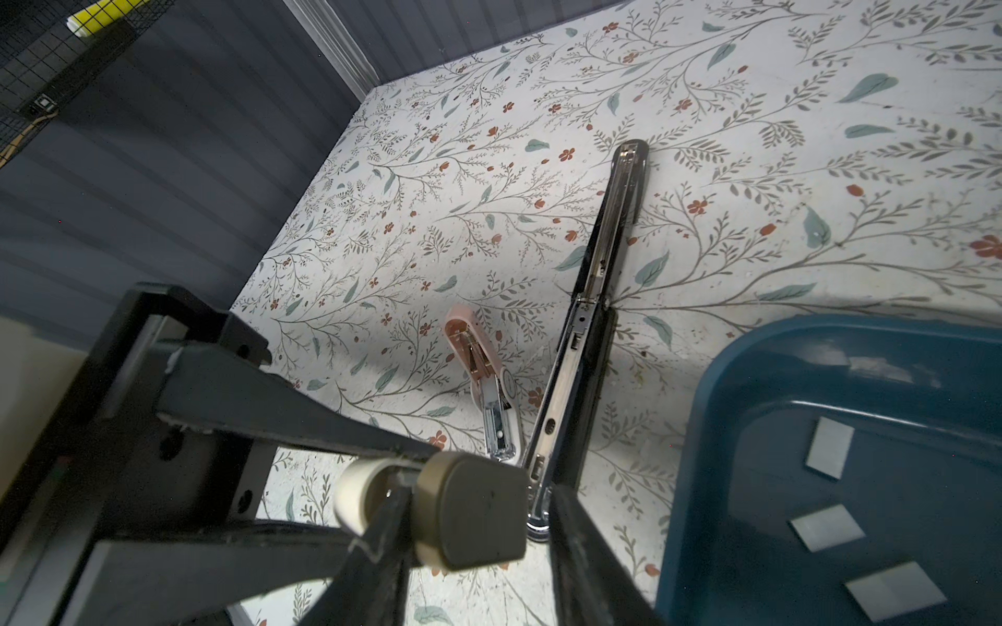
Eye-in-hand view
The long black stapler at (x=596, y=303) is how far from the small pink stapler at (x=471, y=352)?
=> 9.4 centimetres.
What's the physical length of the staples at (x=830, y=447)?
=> 2.5 centimetres.
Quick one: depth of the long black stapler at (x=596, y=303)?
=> 24.2 centimetres.
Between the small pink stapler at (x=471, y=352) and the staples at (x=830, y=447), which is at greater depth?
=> The small pink stapler.
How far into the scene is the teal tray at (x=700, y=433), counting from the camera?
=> 14.8 centimetres.
